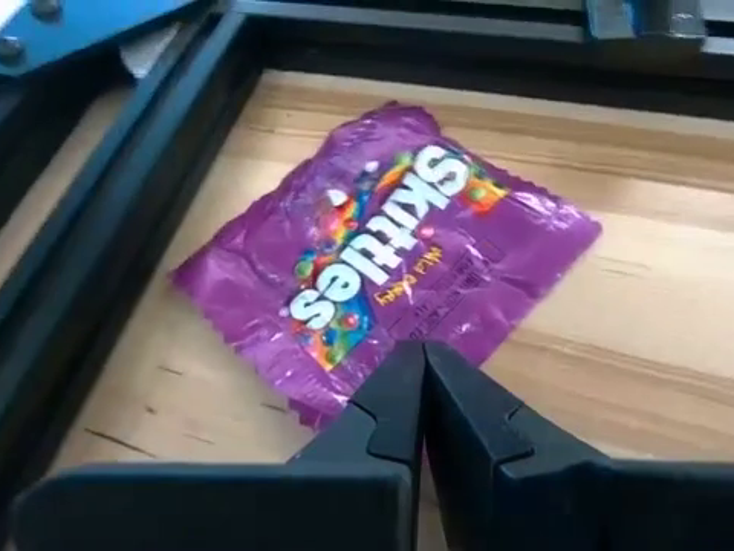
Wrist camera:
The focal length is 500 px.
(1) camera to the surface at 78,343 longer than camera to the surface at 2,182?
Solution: No
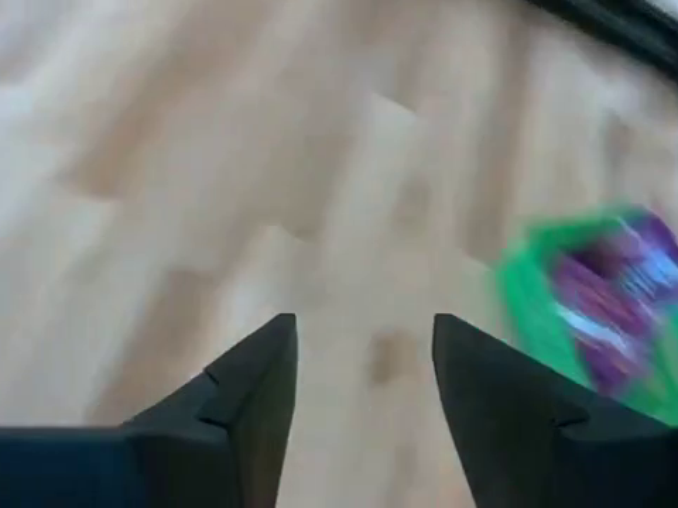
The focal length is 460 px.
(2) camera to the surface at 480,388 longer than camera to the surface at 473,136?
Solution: No
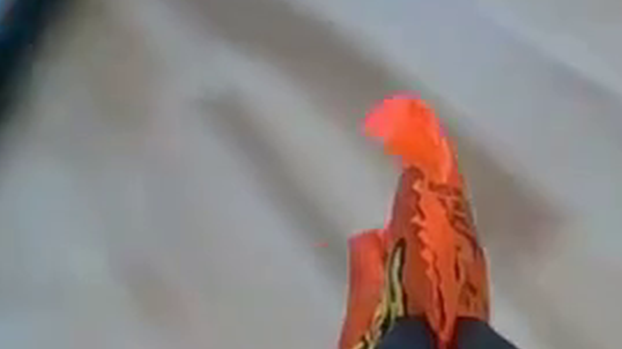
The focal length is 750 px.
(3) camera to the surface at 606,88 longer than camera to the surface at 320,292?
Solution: No
